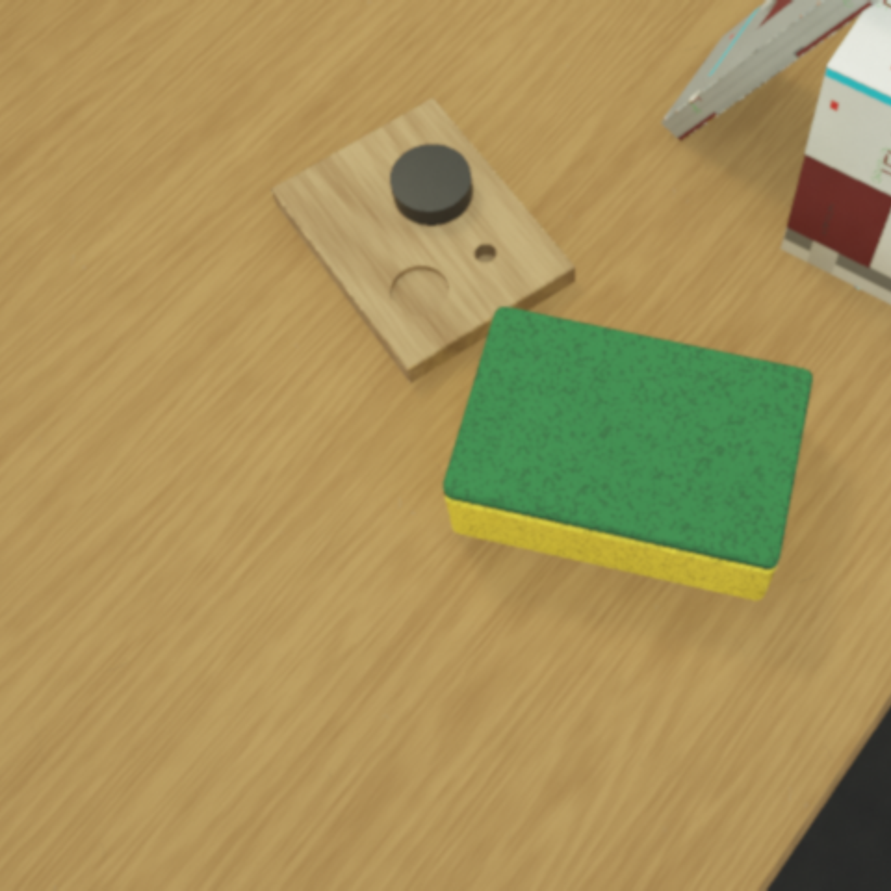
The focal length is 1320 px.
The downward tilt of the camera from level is 65 deg.
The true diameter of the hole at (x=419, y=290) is 2 cm.
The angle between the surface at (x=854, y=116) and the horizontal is 90 deg.
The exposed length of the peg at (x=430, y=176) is 1 cm.
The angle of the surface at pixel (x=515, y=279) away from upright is 90 deg.
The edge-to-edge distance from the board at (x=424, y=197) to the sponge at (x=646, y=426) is 1 cm.
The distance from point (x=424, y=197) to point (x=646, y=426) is 12 cm.
